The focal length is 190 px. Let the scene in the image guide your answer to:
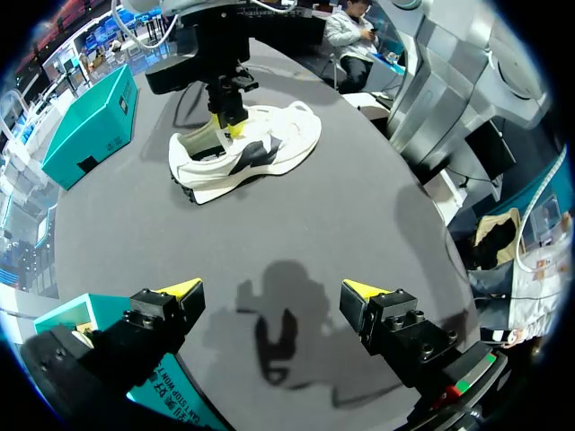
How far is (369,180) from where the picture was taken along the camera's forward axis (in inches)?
14.02

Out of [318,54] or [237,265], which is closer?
[237,265]

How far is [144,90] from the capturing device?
1.547 ft

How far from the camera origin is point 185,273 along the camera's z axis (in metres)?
0.267

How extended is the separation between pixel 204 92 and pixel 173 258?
470mm

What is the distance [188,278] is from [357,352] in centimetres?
30.1

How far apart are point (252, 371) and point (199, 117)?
1.773ft

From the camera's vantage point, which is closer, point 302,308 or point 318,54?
point 302,308

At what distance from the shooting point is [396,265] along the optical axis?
0.960 ft

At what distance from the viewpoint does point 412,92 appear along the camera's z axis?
0.474 metres

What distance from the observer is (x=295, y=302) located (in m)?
0.264

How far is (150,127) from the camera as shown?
38.6 cm

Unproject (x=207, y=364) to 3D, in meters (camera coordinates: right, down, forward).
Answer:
(-0.115, 0.236, 0.212)

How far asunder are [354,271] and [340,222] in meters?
0.089

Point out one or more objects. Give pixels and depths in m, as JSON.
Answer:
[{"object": "shoe", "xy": [248, 156], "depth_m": 0.277}]

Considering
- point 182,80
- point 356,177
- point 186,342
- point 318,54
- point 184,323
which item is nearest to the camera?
point 184,323

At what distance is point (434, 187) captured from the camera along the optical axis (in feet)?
2.133

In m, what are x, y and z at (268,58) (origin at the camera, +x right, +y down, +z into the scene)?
(-0.047, -0.602, 0.554)
